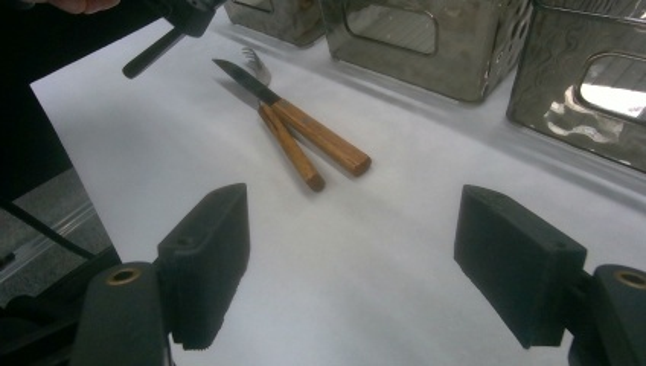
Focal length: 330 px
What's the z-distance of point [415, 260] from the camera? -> Around 17.5 cm.
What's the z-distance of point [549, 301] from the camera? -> Around 6.7 cm.
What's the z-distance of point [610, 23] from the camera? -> Around 14.5 cm.
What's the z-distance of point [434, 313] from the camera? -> Around 15.7 cm.
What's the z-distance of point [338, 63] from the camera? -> Around 30.8 cm.
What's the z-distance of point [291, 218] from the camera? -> Around 20.9 cm.
